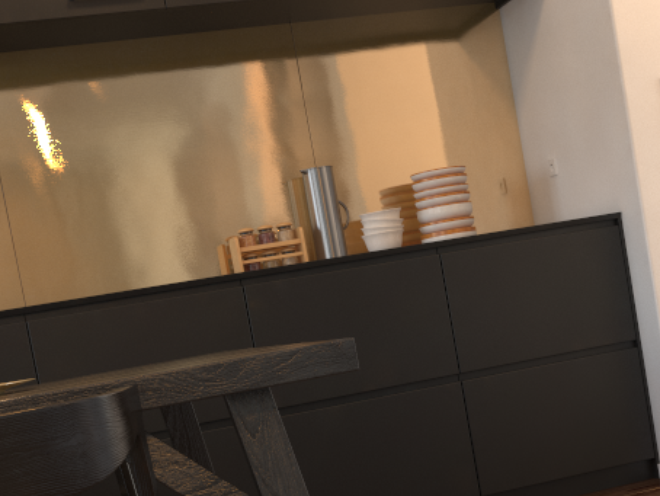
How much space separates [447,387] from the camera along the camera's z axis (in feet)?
13.1

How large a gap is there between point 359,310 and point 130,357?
2.31ft

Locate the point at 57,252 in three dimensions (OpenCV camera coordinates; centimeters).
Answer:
(-91, 2, 444)

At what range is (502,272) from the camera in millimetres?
4072

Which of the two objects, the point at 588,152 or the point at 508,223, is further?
the point at 508,223

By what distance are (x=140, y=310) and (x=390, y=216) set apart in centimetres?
107

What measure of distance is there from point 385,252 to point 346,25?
1125mm

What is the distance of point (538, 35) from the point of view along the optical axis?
4.62 meters

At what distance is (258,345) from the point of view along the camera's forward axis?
3.86 m

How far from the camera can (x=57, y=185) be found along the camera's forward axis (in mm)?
4465

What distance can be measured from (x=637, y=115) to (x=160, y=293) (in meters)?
1.58

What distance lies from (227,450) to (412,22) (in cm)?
184

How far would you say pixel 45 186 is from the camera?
445 cm

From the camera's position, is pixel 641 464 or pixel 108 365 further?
pixel 641 464

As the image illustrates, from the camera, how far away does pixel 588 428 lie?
13.4 ft

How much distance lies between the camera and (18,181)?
4435mm

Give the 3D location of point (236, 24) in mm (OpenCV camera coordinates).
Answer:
(-317, -759, 4595)

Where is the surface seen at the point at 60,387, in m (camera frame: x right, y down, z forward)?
(-0.39, 0.20, 1.88)

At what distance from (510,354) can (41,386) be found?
2.02m

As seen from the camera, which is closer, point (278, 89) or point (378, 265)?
point (378, 265)

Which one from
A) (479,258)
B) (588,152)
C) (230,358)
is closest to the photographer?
(230,358)

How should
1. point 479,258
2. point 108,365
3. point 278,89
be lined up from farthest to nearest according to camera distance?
point 278,89 > point 479,258 > point 108,365

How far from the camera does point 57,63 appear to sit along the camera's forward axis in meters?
4.51
